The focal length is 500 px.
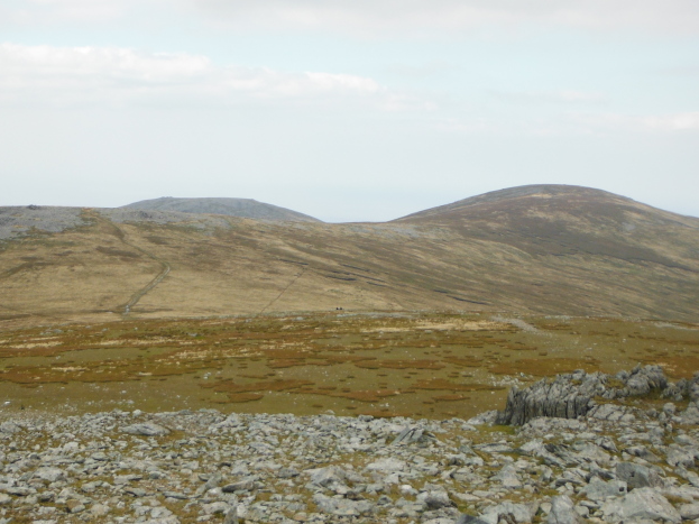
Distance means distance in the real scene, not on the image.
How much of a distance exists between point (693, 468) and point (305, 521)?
16.6 m

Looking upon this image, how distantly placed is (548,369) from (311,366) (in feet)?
90.8

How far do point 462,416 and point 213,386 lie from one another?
24.7 m

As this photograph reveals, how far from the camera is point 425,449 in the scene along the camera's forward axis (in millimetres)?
25741

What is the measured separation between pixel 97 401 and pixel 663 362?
64.2 m

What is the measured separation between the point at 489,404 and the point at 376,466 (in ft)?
84.4

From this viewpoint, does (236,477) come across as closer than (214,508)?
No

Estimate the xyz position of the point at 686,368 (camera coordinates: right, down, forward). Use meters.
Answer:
(38.97, 12.50, 61.61)

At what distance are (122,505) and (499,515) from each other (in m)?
13.0

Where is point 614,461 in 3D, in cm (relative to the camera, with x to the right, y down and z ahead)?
(1136, 866, 2260)

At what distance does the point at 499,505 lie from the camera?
17105 millimetres

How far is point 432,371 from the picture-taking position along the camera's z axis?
58.8 meters

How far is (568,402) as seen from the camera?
107 feet

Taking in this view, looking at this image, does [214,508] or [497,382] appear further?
[497,382]

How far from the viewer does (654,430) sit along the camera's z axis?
86.7 ft

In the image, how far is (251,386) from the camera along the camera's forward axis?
5061cm

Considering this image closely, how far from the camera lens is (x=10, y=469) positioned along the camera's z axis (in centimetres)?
2083

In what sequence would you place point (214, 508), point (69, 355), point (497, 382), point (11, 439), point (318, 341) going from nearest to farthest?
point (214, 508) < point (11, 439) < point (497, 382) < point (69, 355) < point (318, 341)

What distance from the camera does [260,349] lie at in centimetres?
7198

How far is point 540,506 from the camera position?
17.6 metres

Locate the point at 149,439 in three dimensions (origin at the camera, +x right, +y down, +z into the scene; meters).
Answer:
(-11.46, 10.19, 27.79)

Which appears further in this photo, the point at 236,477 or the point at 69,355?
the point at 69,355

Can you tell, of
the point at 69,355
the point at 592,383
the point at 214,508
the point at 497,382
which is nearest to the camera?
the point at 214,508
